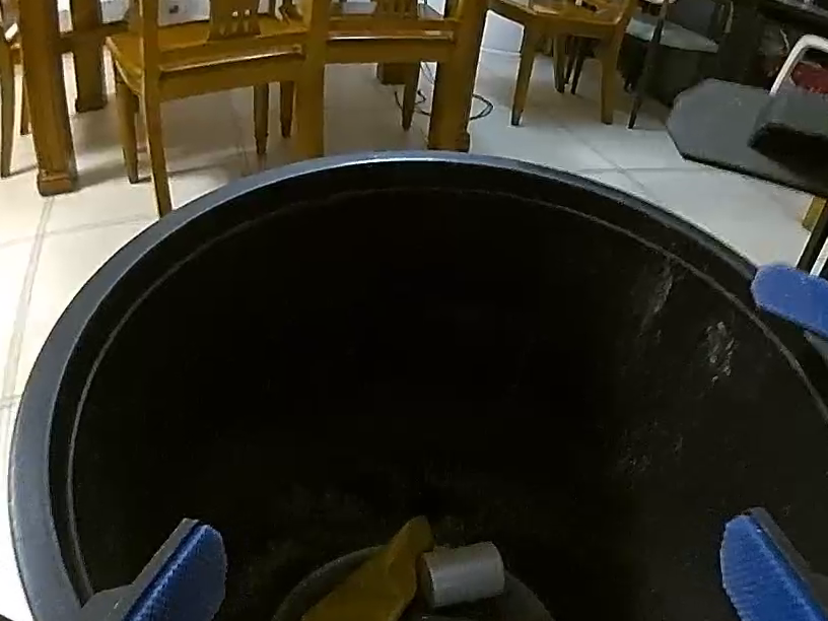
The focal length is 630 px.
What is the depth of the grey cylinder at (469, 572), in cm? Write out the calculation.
Physical size: about 5.3 cm
Endpoints: (420, 582), (503, 566)
Size in the image = sqrt((503 - 420)^2 + (582 - 566)^2) = 85 px
Depth = focal length * physical size / size in the image = 630 * 5.3 / 85 = 39.3 cm
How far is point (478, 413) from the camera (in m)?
0.338
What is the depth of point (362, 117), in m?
2.111
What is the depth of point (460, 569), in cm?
37.1
